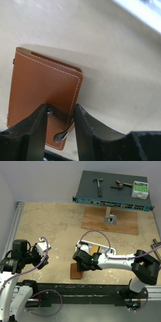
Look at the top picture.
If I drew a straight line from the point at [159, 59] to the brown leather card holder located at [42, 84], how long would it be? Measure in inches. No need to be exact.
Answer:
That's roughly 4 in.
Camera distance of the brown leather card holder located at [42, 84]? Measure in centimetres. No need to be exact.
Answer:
Maybe 15 cm.
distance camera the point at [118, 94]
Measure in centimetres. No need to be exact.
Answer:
Roughly 16 cm.
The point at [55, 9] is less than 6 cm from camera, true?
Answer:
No
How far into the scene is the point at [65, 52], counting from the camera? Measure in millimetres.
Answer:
Depth: 150 mm.
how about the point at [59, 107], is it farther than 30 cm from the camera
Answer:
No
